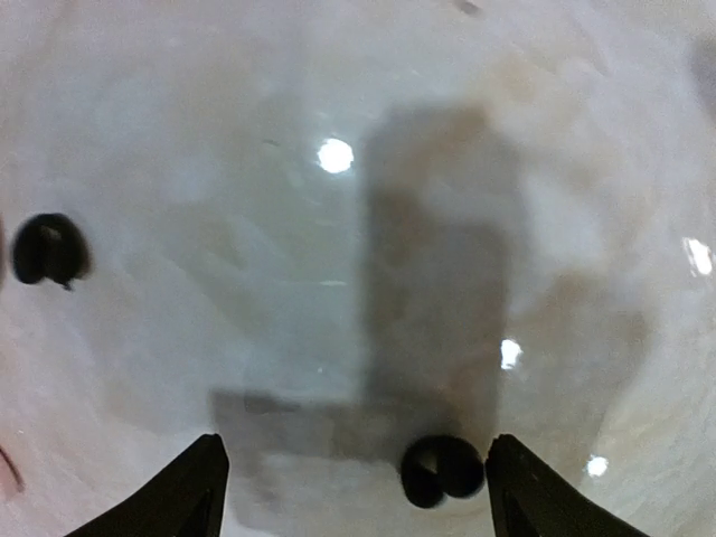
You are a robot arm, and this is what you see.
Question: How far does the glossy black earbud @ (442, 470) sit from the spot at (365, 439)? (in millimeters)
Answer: 25 mm.

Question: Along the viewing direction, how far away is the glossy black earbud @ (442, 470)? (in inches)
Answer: 3.8 in.

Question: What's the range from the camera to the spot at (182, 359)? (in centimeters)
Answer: 10.4 cm.

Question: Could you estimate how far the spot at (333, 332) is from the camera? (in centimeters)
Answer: 9.8 cm.

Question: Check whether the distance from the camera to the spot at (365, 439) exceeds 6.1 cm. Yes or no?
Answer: Yes.

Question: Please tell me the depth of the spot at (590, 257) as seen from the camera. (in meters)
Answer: 0.088 m.

